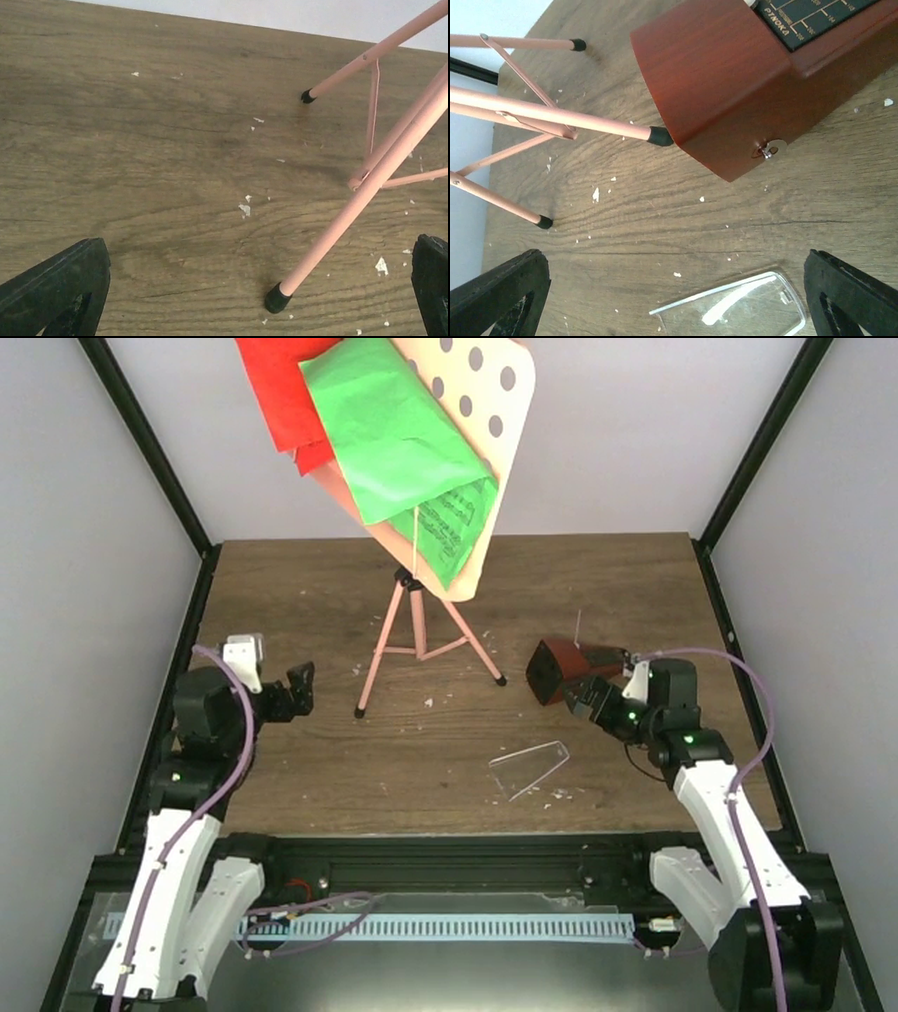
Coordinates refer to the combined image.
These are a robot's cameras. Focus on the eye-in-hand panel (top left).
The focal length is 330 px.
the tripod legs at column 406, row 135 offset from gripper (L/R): right: 10.4 centimetres
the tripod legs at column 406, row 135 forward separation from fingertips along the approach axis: 14.0 centimetres
